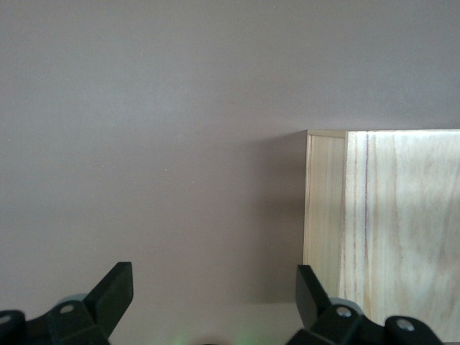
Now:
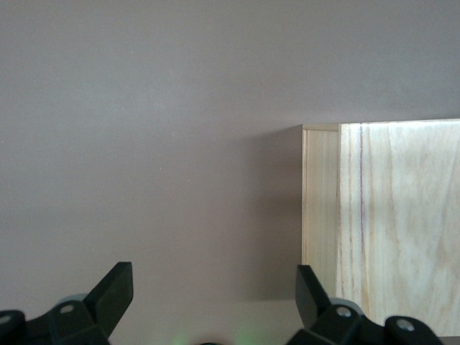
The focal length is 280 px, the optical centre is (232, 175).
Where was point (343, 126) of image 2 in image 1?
[349, 133]
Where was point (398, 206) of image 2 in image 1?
[402, 213]
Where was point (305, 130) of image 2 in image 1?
[310, 135]
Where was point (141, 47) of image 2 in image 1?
[150, 50]
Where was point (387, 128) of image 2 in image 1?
[392, 136]
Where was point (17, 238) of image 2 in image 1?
[20, 235]
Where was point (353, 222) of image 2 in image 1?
[358, 228]
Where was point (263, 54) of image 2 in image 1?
[270, 60]
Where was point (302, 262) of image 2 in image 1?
[303, 264]
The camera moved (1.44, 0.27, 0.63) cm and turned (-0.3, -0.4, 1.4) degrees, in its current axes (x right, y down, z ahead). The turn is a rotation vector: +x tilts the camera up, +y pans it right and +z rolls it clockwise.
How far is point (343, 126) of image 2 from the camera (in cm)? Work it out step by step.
Same point in image 1: (349, 133)
Lens distortion: small
Without the rotation = (349, 133) rotated by (0.3, 0.4, -1.4) degrees = (350, 128)
Parallax in x = 350 - 343 = 7 px, too small to triangulate
Depth by eye: about 38.3 cm
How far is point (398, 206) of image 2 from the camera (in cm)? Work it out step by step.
Same point in image 1: (402, 213)
Lens distortion: small
Without the rotation = (402, 213) rotated by (0.3, 0.4, -1.4) degrees = (405, 207)
Parallax in x = 405 - 398 = 7 px, too small to triangulate
Depth by eye: about 40.4 cm
